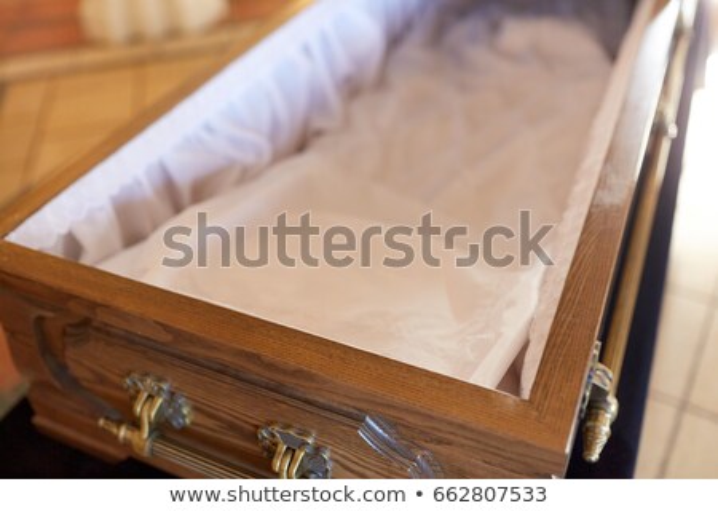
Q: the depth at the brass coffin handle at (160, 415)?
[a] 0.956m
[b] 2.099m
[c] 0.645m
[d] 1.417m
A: [a] 0.956m
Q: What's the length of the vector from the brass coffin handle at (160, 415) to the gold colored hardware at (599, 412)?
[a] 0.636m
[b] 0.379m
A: [b] 0.379m
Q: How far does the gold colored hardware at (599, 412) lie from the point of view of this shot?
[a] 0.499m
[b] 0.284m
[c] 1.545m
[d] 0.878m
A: [d] 0.878m
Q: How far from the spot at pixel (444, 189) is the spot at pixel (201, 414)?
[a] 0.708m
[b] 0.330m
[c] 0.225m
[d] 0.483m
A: [d] 0.483m
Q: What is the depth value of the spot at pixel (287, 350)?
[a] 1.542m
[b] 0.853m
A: [b] 0.853m
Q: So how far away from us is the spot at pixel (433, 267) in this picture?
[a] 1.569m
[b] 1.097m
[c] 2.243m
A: [b] 1.097m
